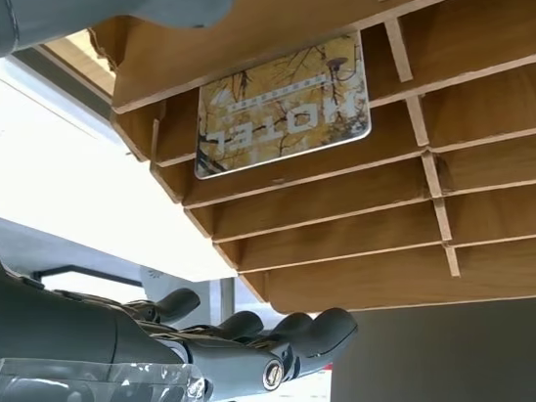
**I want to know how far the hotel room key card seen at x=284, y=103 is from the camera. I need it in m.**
0.120

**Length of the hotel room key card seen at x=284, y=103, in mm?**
53

